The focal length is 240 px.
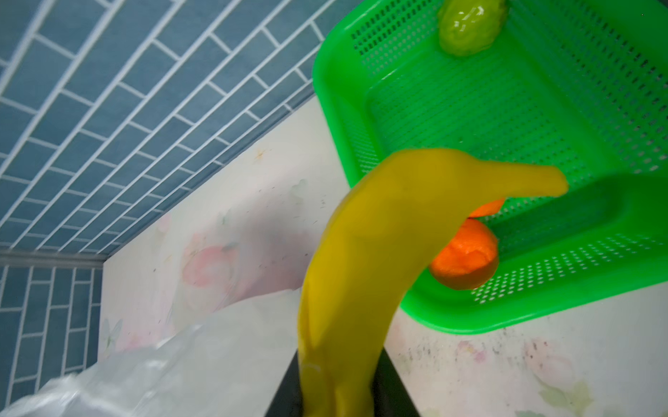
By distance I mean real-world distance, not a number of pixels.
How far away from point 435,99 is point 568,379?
33.2 cm

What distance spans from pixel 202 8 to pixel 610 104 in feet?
1.55

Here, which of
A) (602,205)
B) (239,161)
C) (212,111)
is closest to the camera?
(602,205)

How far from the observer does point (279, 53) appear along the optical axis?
41.0cm

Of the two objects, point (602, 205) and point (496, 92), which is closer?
point (602, 205)

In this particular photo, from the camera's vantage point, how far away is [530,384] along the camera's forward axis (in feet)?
0.76

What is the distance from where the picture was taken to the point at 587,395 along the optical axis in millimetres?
213

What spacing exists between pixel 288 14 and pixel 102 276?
0.92m

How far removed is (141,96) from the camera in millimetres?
405

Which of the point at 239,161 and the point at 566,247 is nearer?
the point at 566,247

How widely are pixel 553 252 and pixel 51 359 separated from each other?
3.509ft

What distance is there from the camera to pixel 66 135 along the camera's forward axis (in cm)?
42.5

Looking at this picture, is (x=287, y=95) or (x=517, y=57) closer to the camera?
(x=517, y=57)

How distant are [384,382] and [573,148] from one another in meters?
0.33

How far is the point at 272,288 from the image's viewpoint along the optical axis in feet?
1.35

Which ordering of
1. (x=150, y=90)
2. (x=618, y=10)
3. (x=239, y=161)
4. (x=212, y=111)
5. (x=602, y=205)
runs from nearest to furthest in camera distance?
(x=618, y=10)
(x=602, y=205)
(x=150, y=90)
(x=212, y=111)
(x=239, y=161)

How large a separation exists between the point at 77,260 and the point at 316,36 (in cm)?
90.3

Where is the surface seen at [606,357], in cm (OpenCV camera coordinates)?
(25.1, 12.8, 21.3)

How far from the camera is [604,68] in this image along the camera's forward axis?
8.74 inches

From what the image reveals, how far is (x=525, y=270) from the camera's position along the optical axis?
0.23 metres

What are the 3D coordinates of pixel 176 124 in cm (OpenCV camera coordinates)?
(-29.8, -14.8, 46.5)

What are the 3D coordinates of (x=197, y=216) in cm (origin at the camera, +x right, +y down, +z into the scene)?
(-31.6, 1.9, 56.5)

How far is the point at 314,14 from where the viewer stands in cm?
37.6
